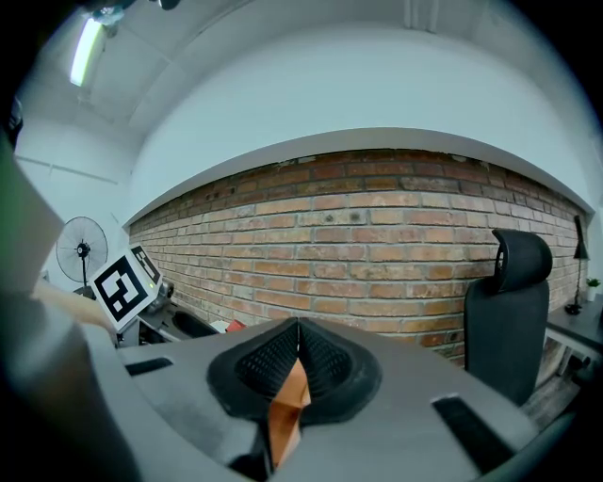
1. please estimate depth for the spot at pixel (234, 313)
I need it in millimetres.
553
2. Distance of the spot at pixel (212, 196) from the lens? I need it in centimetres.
65
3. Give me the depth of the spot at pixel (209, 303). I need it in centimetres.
61
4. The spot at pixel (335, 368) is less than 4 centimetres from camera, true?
No.
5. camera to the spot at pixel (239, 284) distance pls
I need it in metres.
0.55
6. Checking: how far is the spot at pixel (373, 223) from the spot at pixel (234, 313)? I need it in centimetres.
65
